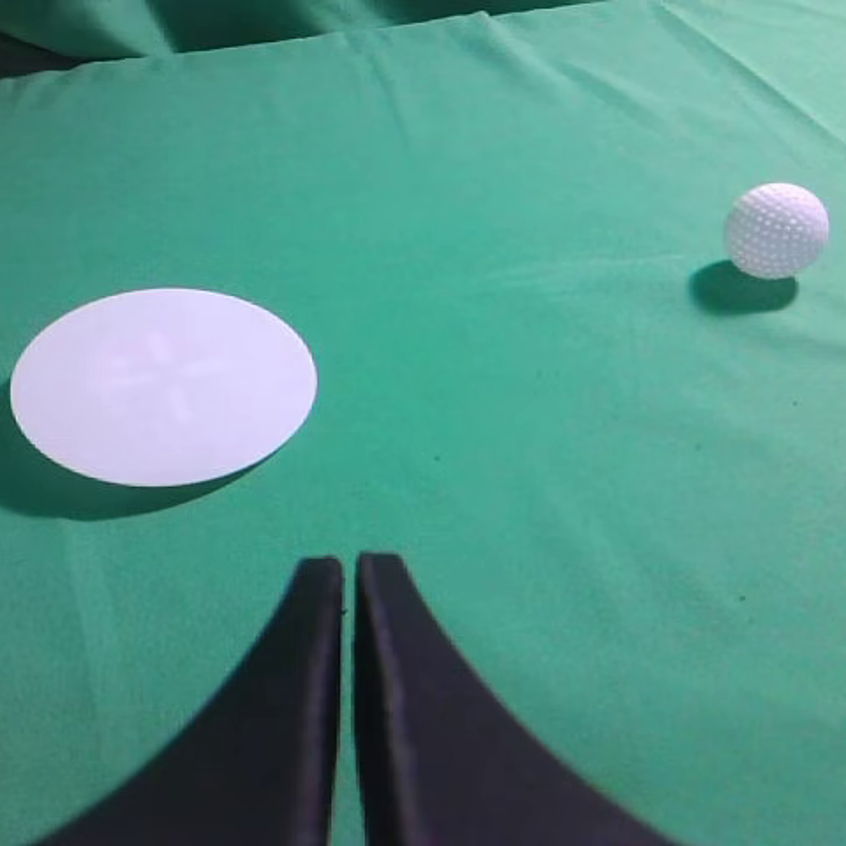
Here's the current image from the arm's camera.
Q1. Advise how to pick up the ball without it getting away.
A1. Grip both sides gently so it doesn't roll.

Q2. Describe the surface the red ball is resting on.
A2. The ball is white; it's on green cloth.

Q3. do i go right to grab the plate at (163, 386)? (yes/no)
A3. No

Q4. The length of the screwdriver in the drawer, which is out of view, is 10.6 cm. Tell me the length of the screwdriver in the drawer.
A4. The screwdriver in the drawer is 10.6 cm long.

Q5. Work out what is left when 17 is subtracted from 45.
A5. Subtracting 17 from 45 leaves 28.

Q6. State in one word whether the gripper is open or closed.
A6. Closed

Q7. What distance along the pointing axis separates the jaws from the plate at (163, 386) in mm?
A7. 220

